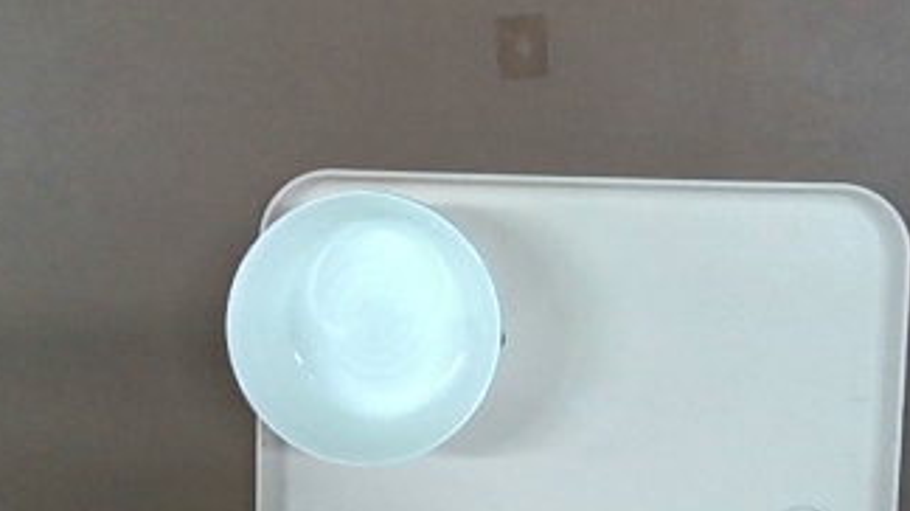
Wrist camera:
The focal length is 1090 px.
Toward which side of the frame must the tray at pixel (678,456) be moved to get to the white bowl at pixel (366,301)? Select left or right.
A: left B: right
Answer: A
Is the 20 cm opening of the gripper wide enough for the white bowl at pixel (366,301)?
A: Yes B: No
Answer: A
Is the tray at pixel (678,456) down or up from the white bowl at pixel (366,301) as it appears in the image?
A: up B: down
Answer: B
